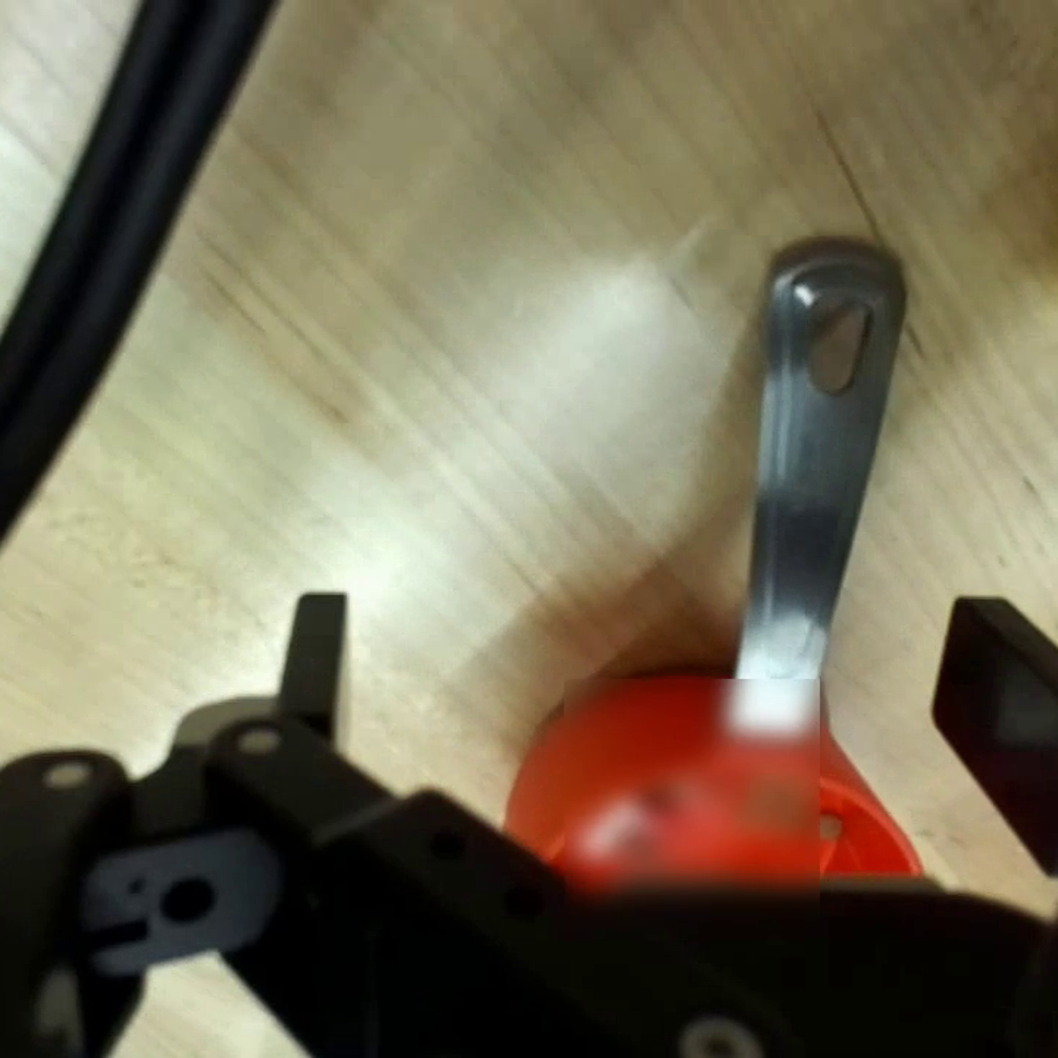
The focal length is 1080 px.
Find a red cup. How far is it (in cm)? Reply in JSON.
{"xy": [659, 798], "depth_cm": 17.4}
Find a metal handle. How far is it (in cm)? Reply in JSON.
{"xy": [835, 303], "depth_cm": 15.8}
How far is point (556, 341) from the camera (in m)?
0.166
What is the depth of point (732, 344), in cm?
16.6
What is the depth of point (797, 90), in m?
0.144
